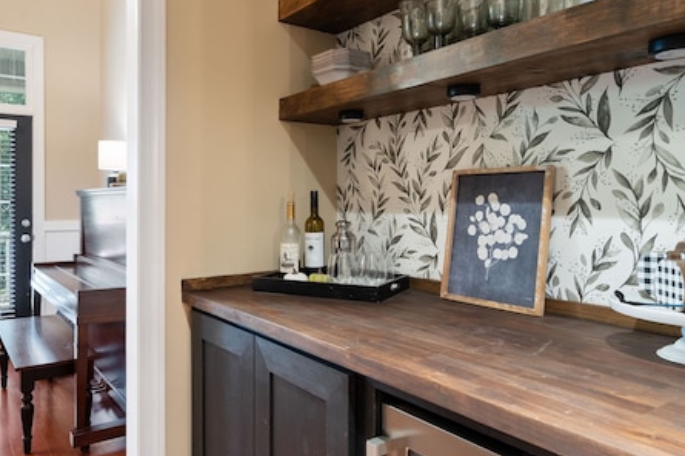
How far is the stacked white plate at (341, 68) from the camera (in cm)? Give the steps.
Opposite edges: (311, 74), (370, 53)
Actual size ≈ 22.0 cm
Size in the image = √((370 - 311)² + (74 - 53)²) = 63 px
Focal length ≈ 490 px
Depth = focal length · actual size / size in the image = 490 · 22.0 / 63 = 171.1 cm
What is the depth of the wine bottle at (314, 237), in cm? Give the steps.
Opposite edges: (314, 190), (314, 273)
Actual size ≈ 29.8 cm
Size in the image = 273 - 190 = 83 px
Depth = focal length · actual size / size in the image = 490 · 29.8 / 83 = 175.9 cm
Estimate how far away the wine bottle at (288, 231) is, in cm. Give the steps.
Opposite edges: (292, 198), (290, 274)
Actual size ≈ 27.9 cm
Size in the image = √((292 - 290)² + (274 - 198)²) = 76 px
Depth = focal length · actual size / size in the image = 490 · 27.9 / 76 = 179.9 cm
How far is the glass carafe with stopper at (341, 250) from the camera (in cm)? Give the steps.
Opposite edges: (344, 219), (341, 280)
Actual size ≈ 21.8 cm
Size in the image = √((344 - 341)² + (280 - 219)²) = 61 px
Depth = focal length · actual size / size in the image = 490 · 21.8 / 61 = 175.1 cm
